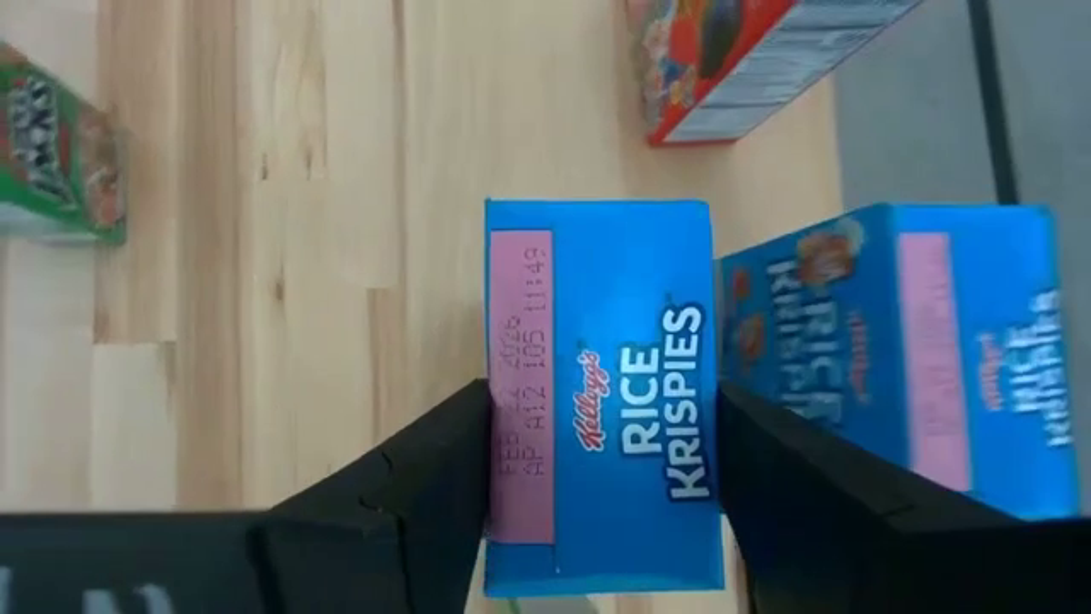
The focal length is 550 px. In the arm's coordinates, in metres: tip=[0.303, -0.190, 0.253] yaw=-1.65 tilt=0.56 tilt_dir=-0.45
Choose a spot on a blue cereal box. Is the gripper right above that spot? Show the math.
Blue cereal box: pixel (600, 396)
Going straight down, the gripper lands at: (602, 404)
Error right in the image: about -0.005 m
Error up in the image: about 0.002 m
Image right, in the arm's axes = (cos(yaw), sin(yaw)) = (cos(-1.65), sin(-1.65)) = (-0.079, -0.997)
Image up, in the arm's axes = (-sin(yaw), cos(yaw)) = (0.997, -0.079)
Move = error right * image right + error up * image up = -0.005 * (-0.079, -0.997) + 0.002 * (0.997, -0.079) = (0.002, 0.005) m
New position = tip + move = (0.303, -0.190) + (0.002, 0.005) = (0.305, -0.185) m
Distance to move = sqrt(0.002^2 + 0.005^2) = 0.005 m
Lined up (within 0.02 m)? 0.005 < 0.02, so yes
